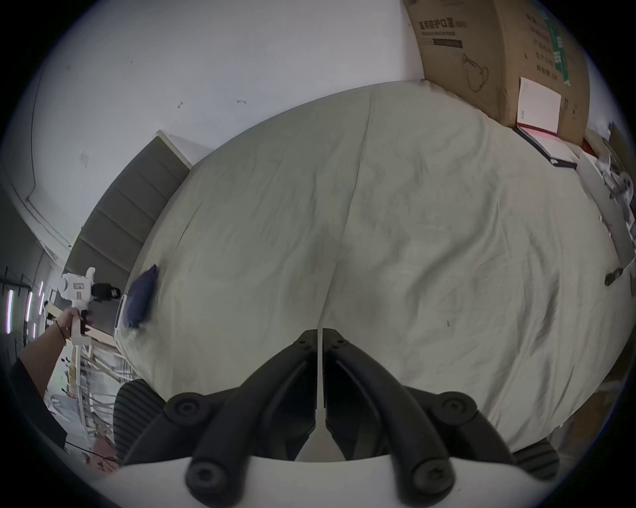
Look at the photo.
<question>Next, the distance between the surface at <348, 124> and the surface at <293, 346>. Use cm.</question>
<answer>51.9 cm.</answer>
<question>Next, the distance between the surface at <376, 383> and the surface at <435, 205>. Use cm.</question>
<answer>23.7 cm.</answer>
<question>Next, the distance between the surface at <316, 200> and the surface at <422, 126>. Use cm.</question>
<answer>31.2 cm.</answer>
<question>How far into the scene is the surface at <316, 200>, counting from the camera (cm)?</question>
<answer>29.9 cm.</answer>
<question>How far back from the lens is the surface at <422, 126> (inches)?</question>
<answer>12.5 in.</answer>
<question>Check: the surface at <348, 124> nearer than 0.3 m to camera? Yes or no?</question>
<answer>No.</answer>
